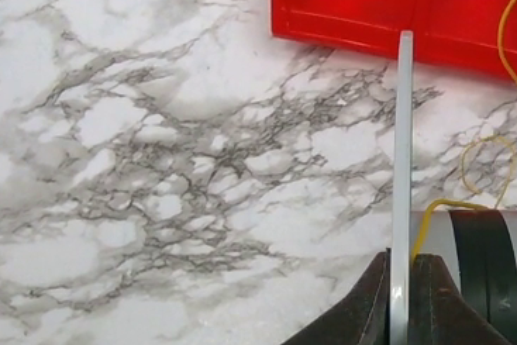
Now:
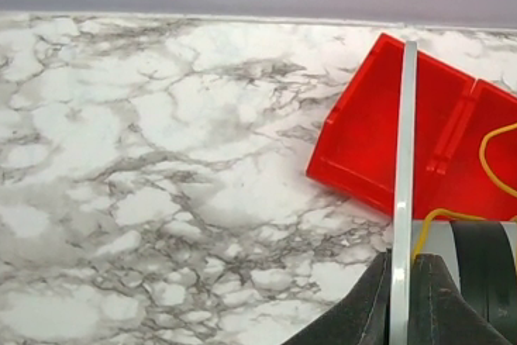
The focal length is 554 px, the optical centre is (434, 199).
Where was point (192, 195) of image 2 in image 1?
[155, 93]
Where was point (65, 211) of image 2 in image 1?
[25, 147]
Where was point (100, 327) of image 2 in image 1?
[103, 258]
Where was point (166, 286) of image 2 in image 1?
[158, 199]
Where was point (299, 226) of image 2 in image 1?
[284, 96]
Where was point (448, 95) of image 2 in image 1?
out of view
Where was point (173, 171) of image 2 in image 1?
[127, 72]
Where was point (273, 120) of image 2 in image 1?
out of view
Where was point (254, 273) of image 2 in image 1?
[248, 162]
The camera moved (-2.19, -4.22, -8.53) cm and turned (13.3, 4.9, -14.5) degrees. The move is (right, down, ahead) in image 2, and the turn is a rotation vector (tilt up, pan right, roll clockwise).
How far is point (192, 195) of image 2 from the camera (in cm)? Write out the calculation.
Match in image 1: (155, 93)
Lens distortion: small
With the camera's turn undone = (155, 93) rotated by (-13.3, -4.9, 14.5) degrees = (124, 147)
Parallax in x = 124 - 192 = -68 px
Pixels from centre = 124 - 434 = -310 px
Depth = (focal length × move right - pixels from centre × move ahead) / parallax = (554 × (-2.19) - (-310) × (-8.53)) / (-68) = (-1213.26 - 2644.3) / (-68) = -3857.56 / (-68) = 56.7 cm
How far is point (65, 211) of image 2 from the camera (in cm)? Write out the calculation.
Match in image 1: (25, 147)
Lens distortion: too large to triangulate
Estimated depth ≈ 52.9 cm
